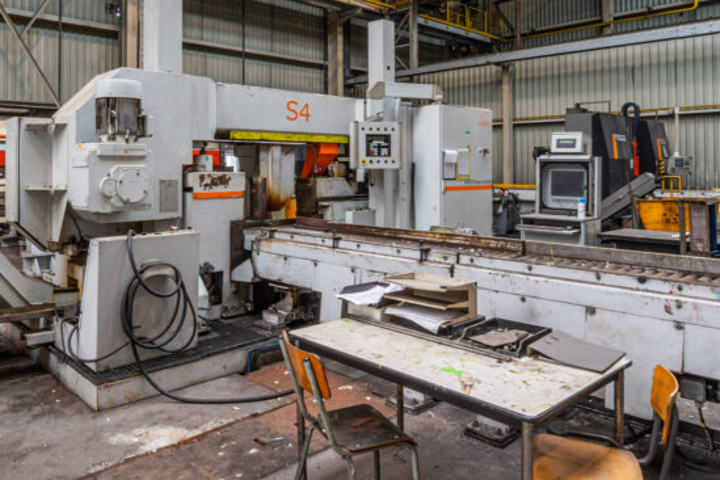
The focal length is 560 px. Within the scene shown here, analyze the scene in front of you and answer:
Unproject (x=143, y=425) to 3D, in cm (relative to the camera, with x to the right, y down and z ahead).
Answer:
(-115, 96, 301)

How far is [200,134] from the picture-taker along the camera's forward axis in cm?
395

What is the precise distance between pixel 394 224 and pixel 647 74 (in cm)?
954

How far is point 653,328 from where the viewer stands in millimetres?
2507

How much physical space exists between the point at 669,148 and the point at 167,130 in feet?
34.7

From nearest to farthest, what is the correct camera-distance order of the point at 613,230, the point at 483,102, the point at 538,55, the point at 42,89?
the point at 613,230 < the point at 42,89 < the point at 538,55 < the point at 483,102

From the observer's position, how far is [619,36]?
9693mm

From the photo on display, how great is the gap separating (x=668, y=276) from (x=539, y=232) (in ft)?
13.7

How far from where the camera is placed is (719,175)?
12.0 metres

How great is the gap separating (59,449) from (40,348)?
1242 mm

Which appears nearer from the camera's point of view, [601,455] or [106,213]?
[601,455]

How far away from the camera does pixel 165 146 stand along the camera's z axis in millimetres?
3729

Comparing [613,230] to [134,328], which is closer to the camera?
[134,328]

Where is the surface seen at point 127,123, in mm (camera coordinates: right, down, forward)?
(-1443, -720, 3273)

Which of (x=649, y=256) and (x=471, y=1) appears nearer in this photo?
(x=649, y=256)

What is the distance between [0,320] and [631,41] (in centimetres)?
995

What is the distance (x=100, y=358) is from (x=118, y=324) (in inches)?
8.2

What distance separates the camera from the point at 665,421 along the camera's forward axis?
2.00 metres

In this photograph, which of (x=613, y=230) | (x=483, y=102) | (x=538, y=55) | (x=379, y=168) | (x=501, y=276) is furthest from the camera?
(x=483, y=102)

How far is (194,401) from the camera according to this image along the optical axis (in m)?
3.28

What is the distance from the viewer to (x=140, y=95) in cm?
341

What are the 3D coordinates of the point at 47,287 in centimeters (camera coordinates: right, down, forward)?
(-212, 32, 366)

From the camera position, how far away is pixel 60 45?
871 centimetres
